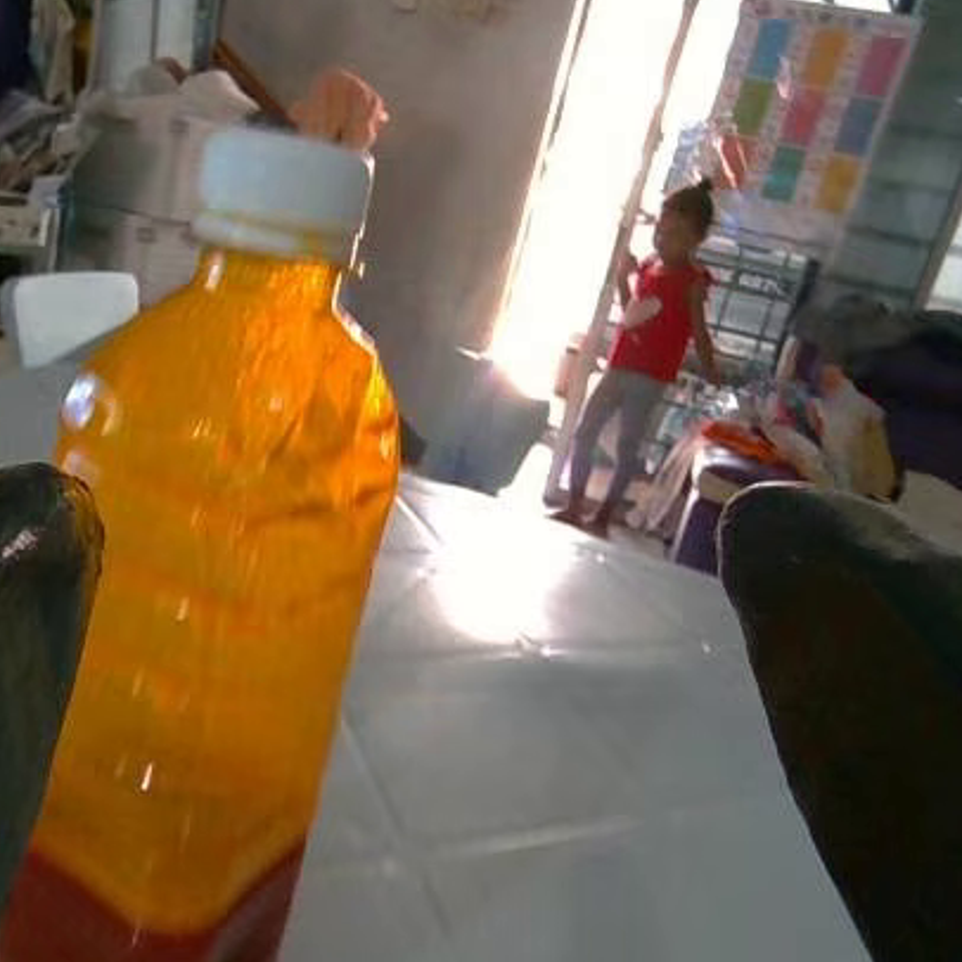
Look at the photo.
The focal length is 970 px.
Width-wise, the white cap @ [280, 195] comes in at 19 mm.
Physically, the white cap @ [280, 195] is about 28 mm in length.
